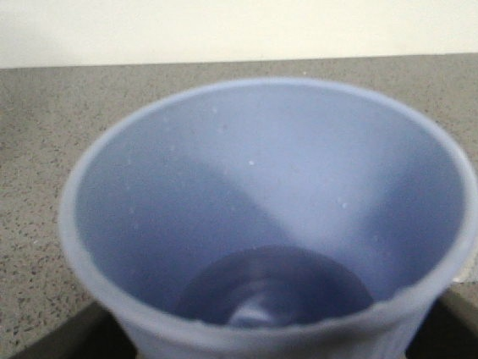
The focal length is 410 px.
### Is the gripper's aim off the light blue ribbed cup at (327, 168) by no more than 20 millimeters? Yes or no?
No.

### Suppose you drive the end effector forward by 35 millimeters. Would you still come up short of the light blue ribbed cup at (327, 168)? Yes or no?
No.

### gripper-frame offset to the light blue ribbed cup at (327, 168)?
16 millimeters right, 35 millimeters up and 18 millimeters forward.

